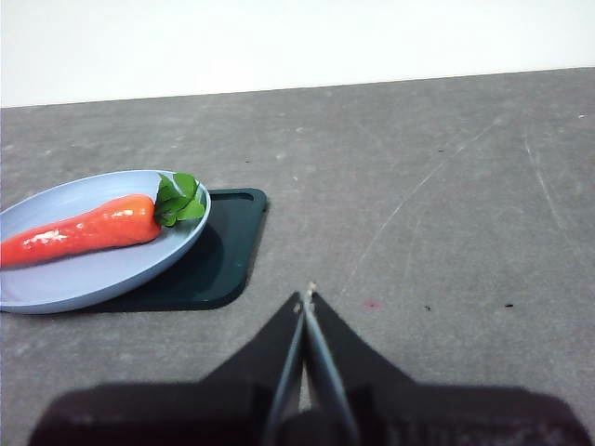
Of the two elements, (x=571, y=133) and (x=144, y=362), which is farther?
(x=571, y=133)

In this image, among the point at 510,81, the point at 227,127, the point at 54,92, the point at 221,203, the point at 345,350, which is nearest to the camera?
the point at 345,350

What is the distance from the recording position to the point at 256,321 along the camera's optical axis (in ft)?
0.95

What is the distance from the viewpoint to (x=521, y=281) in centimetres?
29.8

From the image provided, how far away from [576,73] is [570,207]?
42.8cm

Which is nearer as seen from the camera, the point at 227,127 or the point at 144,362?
the point at 144,362

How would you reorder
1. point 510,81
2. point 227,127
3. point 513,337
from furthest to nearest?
point 510,81
point 227,127
point 513,337

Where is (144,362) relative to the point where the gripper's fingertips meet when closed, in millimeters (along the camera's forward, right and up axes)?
(146, -103, -61)

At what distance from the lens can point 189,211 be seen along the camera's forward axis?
34.7cm

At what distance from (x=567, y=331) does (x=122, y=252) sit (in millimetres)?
330

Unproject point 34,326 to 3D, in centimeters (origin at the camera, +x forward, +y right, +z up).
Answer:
(30.4, -19.5, -7.6)

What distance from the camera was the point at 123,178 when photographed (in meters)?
0.43

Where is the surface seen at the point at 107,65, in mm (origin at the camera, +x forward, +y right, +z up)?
(737, -345, 274)

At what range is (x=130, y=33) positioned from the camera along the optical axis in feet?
2.32

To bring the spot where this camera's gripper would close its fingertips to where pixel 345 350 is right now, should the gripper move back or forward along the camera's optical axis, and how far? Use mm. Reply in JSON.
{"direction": "back", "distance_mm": 32}

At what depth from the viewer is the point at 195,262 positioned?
341 mm

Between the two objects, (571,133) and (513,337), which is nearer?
(513,337)

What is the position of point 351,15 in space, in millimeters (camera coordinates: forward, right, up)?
(673, 75, 330)

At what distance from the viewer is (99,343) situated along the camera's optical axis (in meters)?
0.29

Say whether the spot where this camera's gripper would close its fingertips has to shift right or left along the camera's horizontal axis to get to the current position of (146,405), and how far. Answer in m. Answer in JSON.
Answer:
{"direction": "left", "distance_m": 0.021}

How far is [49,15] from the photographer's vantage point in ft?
2.28

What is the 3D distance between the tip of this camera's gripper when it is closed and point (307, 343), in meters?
0.01

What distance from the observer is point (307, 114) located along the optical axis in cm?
62.0

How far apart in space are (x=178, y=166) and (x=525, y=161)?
0.39 metres

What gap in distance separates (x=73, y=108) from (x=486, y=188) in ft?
2.30

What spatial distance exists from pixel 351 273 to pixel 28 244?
255 millimetres

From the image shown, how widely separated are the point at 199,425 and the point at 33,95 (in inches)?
35.73
